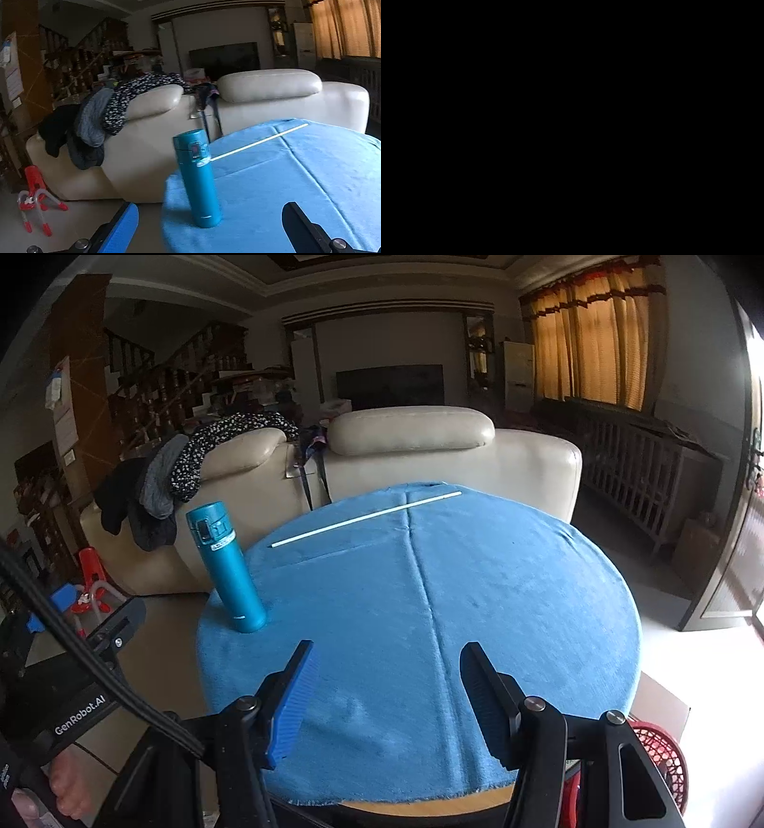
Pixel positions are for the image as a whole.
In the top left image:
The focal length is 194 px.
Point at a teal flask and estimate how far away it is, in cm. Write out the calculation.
Position in the image: (198, 180)
Endpoints: (183, 183), (213, 176)
Apparent size = √((213 - 183)² + (183 - 176)²) = 31 px
Physical size ≈ 5.8 cm
Depth = focal length · physical size / apparent size = 194 · 5.8 / 31 = 36.3 cm
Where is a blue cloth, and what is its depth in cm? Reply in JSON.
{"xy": [319, 187], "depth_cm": 45.6}
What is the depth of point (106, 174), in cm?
113.8
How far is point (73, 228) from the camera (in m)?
1.218
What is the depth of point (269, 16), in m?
3.667
